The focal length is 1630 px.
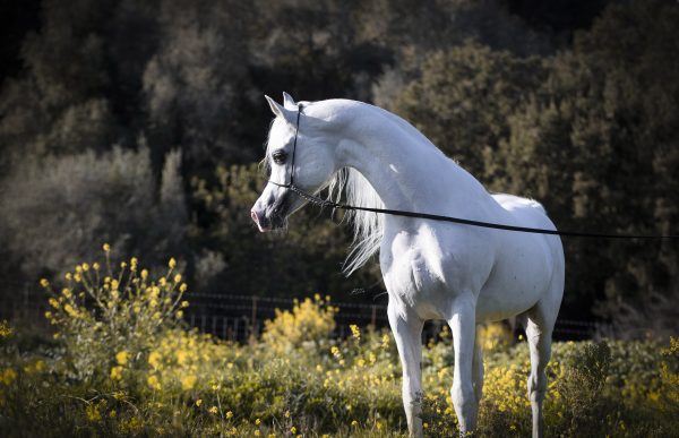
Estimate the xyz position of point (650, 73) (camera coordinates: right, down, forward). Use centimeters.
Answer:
(791, -372, 4162)

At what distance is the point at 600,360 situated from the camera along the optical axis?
11.0 meters

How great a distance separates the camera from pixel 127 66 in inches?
2243

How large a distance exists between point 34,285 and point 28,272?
2.13 meters

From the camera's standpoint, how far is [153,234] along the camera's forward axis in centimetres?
3959

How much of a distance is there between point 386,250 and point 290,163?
2.51 feet

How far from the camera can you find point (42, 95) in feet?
173

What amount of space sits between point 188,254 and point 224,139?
1176 centimetres

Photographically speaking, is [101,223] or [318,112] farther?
[101,223]

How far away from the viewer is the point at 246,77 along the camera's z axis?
5487 centimetres

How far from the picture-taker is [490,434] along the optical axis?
10.2 metres

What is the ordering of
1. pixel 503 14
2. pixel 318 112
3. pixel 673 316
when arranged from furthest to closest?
pixel 503 14 → pixel 673 316 → pixel 318 112

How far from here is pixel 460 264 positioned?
360 inches

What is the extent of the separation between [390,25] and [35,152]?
21.6 metres

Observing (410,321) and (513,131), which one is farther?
(513,131)

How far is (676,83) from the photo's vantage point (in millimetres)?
40500

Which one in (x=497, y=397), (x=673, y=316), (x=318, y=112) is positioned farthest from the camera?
(x=673, y=316)

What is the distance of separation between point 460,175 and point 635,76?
1270 inches

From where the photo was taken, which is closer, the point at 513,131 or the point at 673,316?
the point at 673,316

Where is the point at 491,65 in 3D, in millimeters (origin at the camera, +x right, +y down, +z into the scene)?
(4063, -4108, 43625)

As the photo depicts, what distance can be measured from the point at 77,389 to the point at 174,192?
3014cm

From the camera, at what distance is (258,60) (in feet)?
188

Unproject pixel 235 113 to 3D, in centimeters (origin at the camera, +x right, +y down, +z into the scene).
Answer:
(-339, -344, 5344)
